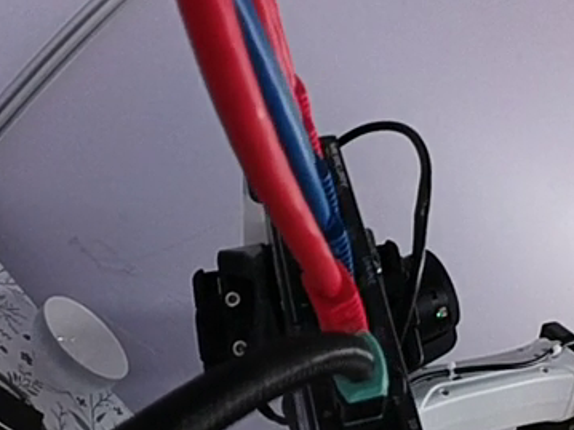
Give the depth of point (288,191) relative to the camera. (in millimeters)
around 75 mm
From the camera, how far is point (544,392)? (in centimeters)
around 38.4 cm
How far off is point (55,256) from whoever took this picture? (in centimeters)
around 71.0 cm
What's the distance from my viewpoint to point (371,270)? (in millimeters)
around 135 mm
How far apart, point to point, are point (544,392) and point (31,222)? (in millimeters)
around 666 mm
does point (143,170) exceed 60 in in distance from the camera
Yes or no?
no
